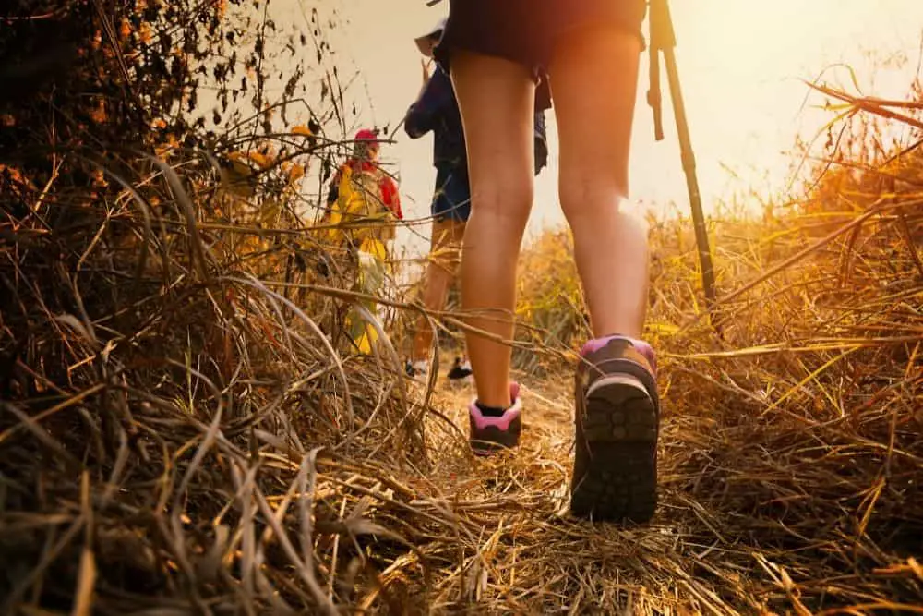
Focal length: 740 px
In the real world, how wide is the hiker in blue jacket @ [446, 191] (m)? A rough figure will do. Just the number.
0.5

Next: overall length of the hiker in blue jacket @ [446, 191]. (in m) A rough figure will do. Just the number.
1.6

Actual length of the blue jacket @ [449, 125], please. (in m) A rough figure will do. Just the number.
0.6

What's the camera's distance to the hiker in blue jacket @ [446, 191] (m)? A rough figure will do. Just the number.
3.5

